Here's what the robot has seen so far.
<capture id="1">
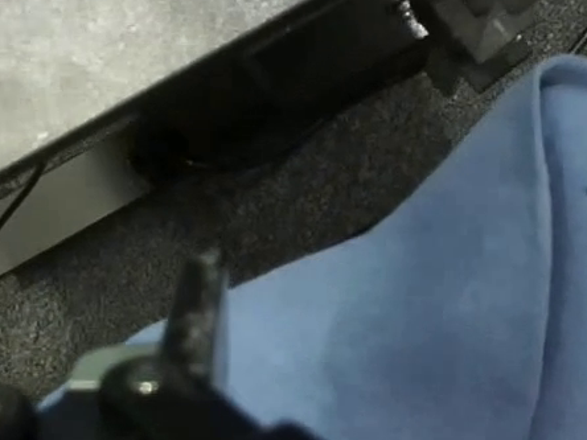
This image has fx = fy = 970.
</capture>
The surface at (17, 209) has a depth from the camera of 97 cm.
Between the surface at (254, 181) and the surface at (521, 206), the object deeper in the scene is the surface at (254, 181).
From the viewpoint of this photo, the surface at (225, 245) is 102 cm away.
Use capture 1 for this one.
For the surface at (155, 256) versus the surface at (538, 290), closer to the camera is the surface at (538, 290).
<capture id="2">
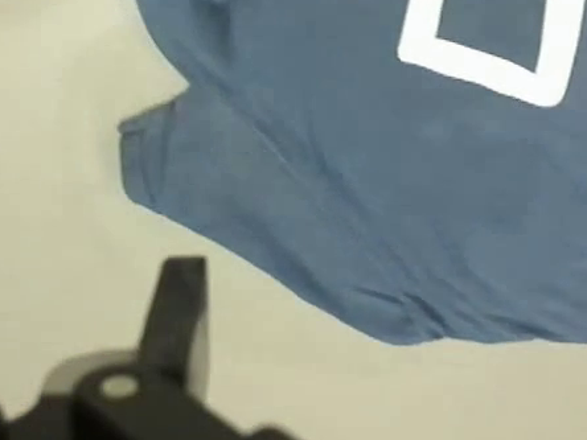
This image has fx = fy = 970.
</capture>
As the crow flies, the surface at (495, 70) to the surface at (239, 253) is 20 cm.
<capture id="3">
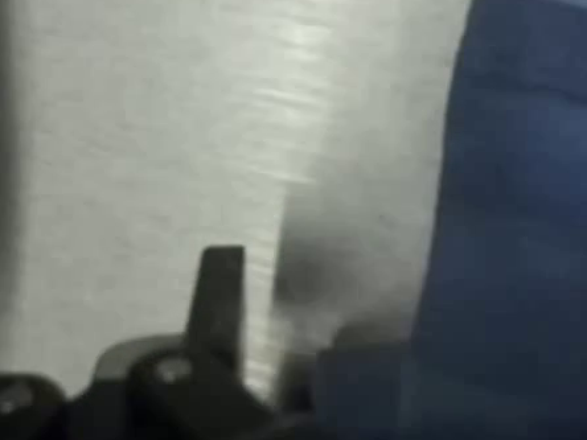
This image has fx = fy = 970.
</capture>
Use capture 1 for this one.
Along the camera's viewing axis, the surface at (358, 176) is 100 cm out.
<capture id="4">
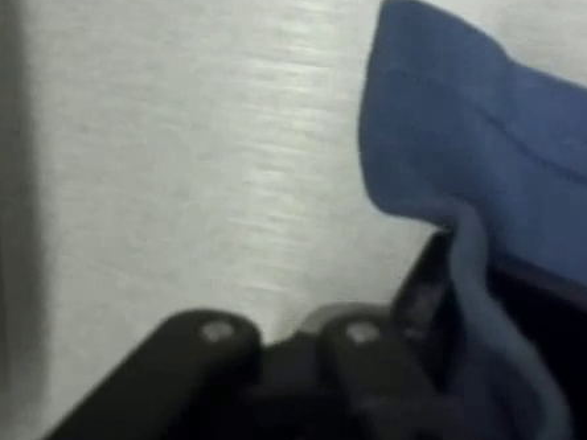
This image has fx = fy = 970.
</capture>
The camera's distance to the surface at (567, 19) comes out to 21 cm.
